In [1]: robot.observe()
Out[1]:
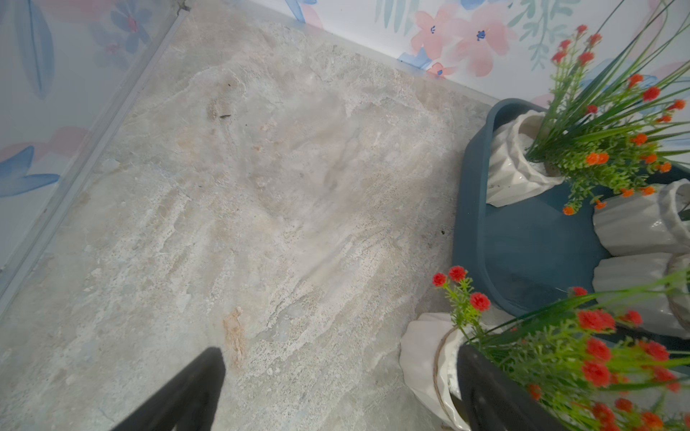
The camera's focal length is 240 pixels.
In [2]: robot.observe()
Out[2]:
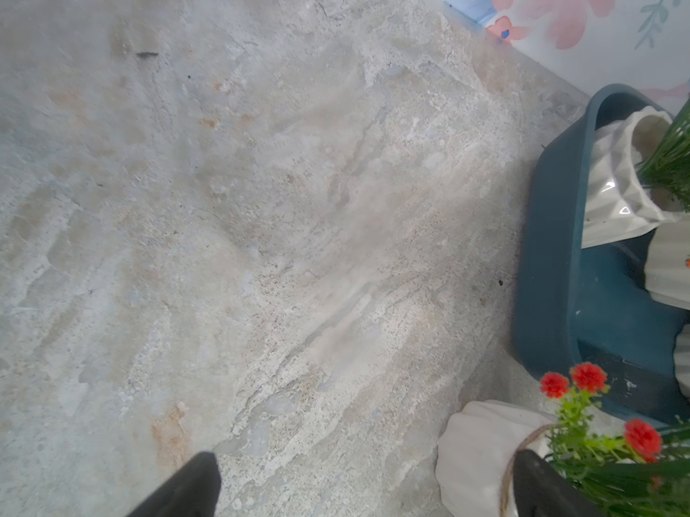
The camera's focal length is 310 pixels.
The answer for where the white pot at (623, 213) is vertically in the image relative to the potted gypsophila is up.
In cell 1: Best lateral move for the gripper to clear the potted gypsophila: left.
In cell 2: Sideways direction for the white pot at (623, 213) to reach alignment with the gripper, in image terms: left.
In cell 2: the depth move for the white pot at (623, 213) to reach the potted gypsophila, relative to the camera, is closer
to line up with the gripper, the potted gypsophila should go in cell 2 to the left.
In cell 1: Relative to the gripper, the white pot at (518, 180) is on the right.
